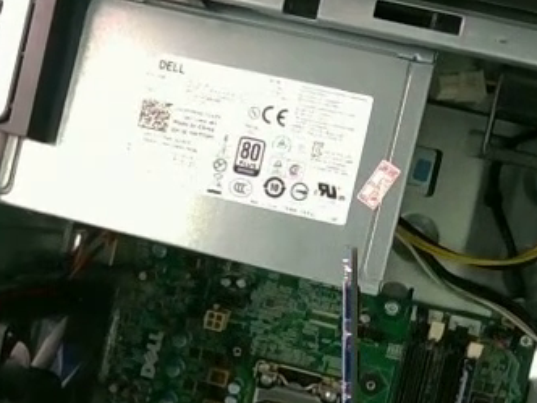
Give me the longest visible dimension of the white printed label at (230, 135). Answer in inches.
3.0 inches
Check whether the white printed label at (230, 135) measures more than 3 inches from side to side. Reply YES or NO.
NO
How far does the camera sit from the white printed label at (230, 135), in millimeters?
210 millimeters
